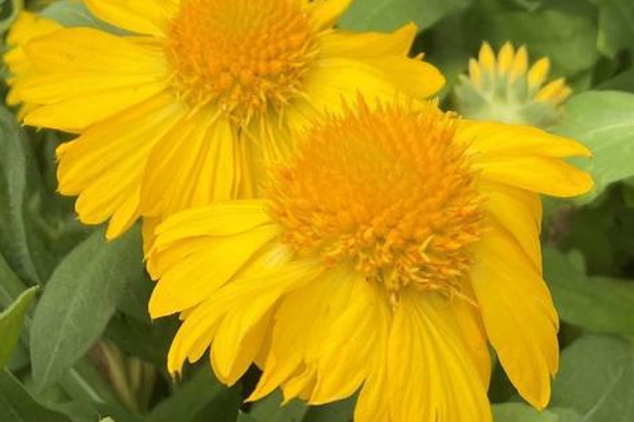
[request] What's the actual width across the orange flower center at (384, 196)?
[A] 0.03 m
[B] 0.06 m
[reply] A
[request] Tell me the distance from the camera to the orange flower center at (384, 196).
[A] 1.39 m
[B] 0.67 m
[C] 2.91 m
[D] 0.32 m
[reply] D
